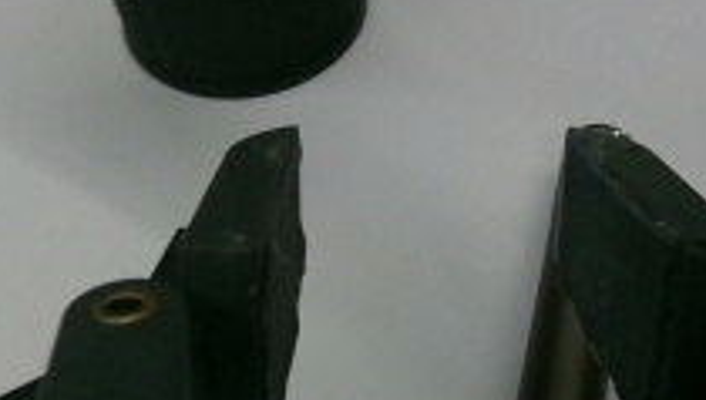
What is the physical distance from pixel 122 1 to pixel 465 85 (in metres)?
0.104

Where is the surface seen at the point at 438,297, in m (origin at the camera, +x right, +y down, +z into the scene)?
(0.022, 0.024, 0.185)

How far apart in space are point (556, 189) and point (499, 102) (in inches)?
1.37

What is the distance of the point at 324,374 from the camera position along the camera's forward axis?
177 mm

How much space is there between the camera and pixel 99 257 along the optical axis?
0.198m

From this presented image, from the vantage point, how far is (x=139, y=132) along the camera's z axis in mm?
220

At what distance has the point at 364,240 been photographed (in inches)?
7.69

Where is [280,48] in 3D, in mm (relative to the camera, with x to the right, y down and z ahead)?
(-21, -45, 215)

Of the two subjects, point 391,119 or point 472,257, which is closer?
point 472,257

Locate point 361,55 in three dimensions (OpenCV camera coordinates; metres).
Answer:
(0.003, -0.047, 0.232)

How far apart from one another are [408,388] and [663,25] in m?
0.145

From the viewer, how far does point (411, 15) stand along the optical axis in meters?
0.241

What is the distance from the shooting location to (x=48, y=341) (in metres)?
0.185

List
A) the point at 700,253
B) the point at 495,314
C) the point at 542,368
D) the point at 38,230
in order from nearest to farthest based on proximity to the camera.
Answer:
1. the point at 700,253
2. the point at 542,368
3. the point at 495,314
4. the point at 38,230

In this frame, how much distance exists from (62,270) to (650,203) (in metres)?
0.161

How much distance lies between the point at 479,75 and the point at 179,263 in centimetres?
16.7

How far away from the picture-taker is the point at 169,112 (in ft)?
0.733

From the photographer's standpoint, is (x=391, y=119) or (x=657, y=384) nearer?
(x=657, y=384)

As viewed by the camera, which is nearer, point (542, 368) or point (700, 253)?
point (700, 253)

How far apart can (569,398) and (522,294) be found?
3.5 cm

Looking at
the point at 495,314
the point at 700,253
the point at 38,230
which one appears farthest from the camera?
the point at 38,230

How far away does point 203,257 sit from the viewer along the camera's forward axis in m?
0.073

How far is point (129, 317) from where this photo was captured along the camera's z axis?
0.070 m
